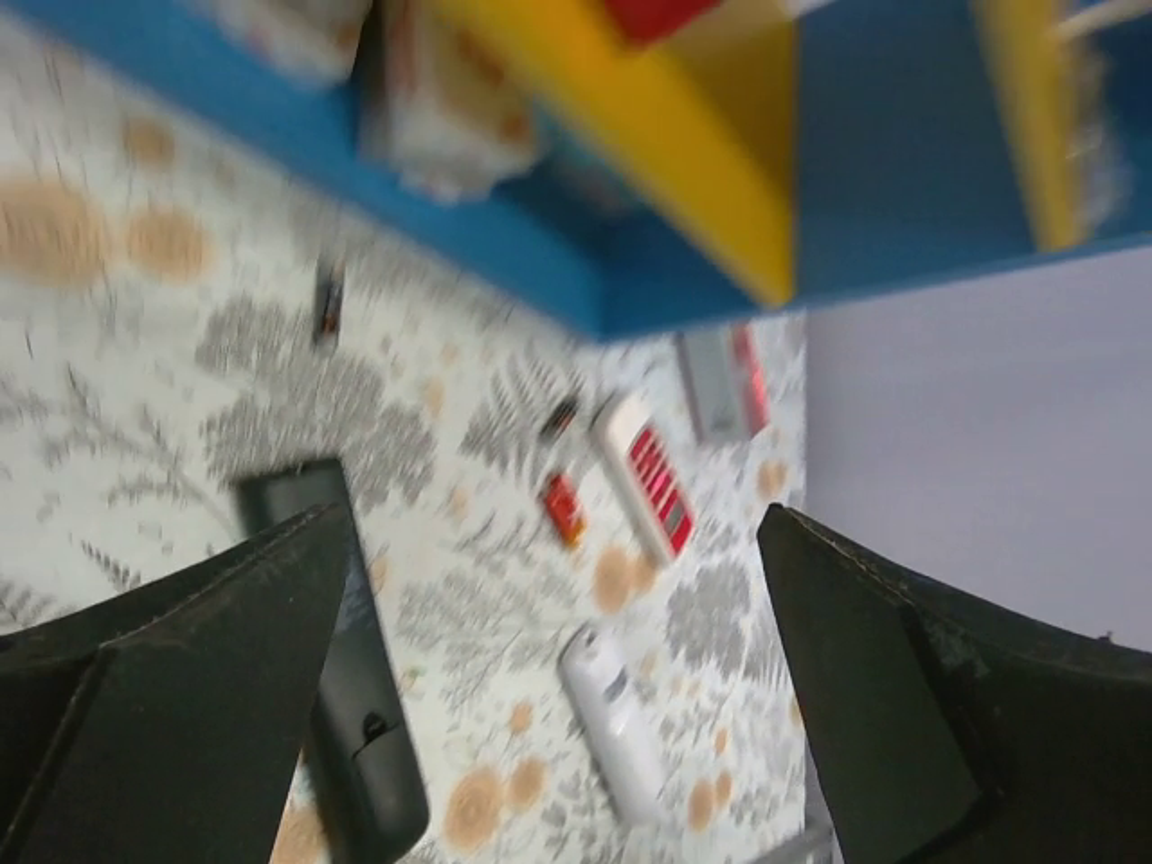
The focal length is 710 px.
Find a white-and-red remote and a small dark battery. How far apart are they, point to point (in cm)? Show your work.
White-and-red remote: at (630, 440), depth ≈ 48.7 cm
Small dark battery: at (330, 270), depth ≈ 32.5 cm
Difference across the image ≈ 17.3 cm
Depth difference = 48.7 - 32.5 = 16.2 cm
Distance = √(difference across the image² + depth difference²) = √(17.3² + 16.2²) = 23.7 cm
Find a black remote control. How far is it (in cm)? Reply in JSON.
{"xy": [357, 746], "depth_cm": 29.5}
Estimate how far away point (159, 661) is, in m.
0.081
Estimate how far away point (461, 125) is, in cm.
30.7
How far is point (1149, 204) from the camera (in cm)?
29.9
